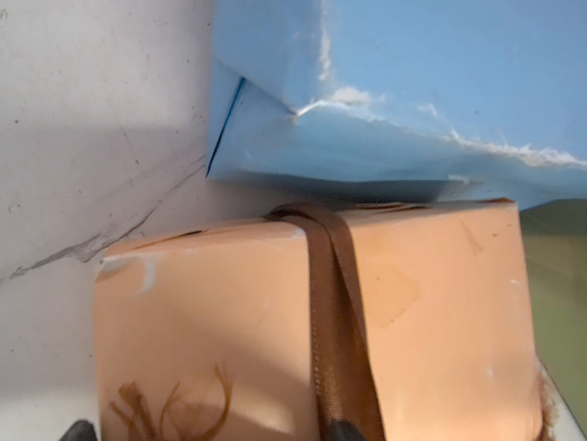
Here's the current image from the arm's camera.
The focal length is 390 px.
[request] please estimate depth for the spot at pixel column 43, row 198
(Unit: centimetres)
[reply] 12.6 centimetres.
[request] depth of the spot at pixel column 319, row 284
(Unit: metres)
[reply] 0.101 metres.
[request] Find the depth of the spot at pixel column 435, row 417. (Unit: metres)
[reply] 0.116 metres.
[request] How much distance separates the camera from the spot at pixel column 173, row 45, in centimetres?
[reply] 15.1 centimetres.
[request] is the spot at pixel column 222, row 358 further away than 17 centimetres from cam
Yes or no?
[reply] No.
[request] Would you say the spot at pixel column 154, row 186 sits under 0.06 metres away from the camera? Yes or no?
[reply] No.
